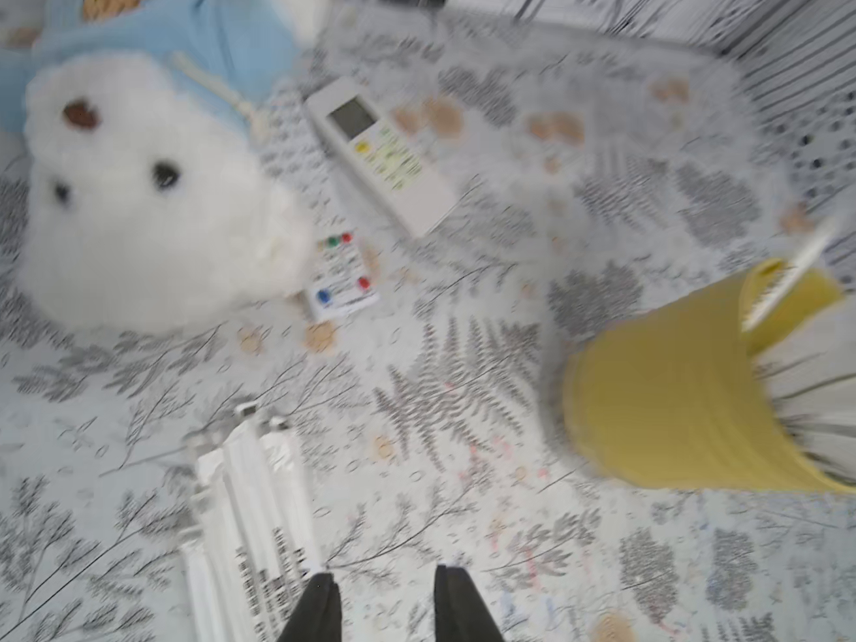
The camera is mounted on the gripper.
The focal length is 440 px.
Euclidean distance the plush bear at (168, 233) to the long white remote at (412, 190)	7.6 inches
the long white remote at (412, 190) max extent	5.1 inches
